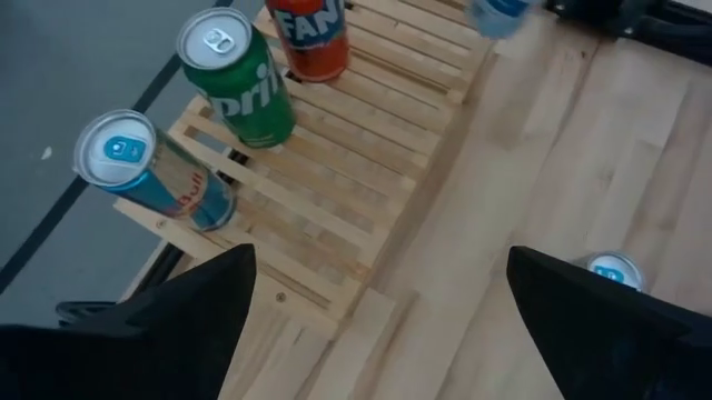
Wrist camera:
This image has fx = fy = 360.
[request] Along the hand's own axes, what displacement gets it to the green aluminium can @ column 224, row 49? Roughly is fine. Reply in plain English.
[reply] The fingertips will meet the green aluminium can @ column 224, row 49 after a gripper-frame move of 4 in to the left, 3 in up and 7 in forward.
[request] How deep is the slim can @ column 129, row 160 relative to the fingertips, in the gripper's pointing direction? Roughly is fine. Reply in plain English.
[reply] Only counting the approach direction, the slim can @ column 129, row 160 is forward of the fingertip plane by 5 in.
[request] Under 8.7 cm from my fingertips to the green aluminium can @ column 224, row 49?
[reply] no
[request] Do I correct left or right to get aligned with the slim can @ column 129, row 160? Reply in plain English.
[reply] Relative to my fingers, the slim can @ column 129, row 160 is on my left.
